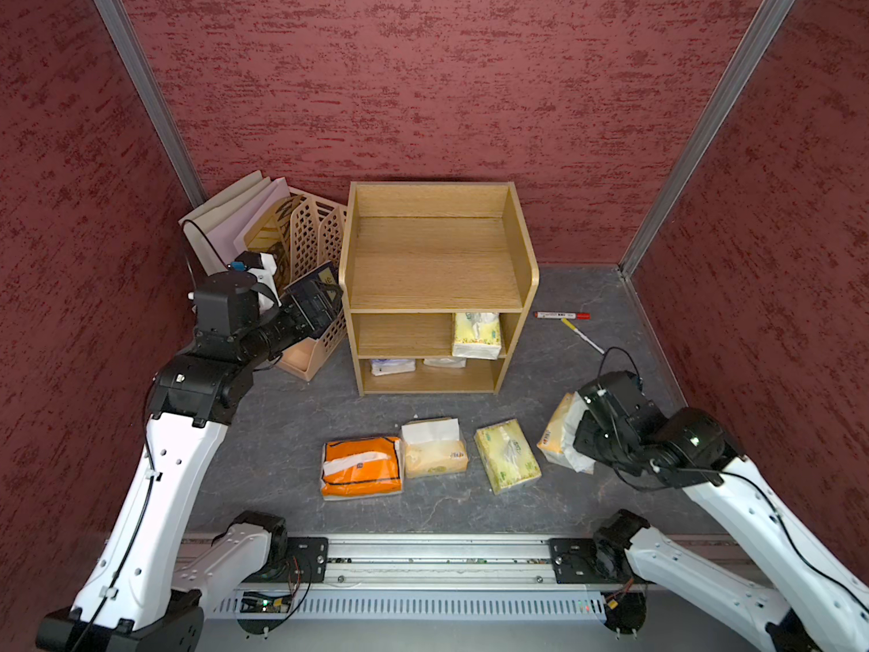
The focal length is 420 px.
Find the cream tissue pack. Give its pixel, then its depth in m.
(435, 447), 0.838 m
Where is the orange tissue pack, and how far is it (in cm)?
(366, 466), 79.7 cm
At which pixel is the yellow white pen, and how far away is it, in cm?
(567, 323), 110.0 cm
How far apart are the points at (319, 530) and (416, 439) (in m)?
0.247
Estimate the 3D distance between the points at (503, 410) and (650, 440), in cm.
48.5
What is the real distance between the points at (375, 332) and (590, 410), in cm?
45.0
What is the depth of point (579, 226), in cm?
116.8
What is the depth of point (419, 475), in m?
0.846
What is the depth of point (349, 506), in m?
0.817
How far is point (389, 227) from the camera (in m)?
0.858
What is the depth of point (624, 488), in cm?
84.6
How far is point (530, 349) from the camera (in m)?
1.050
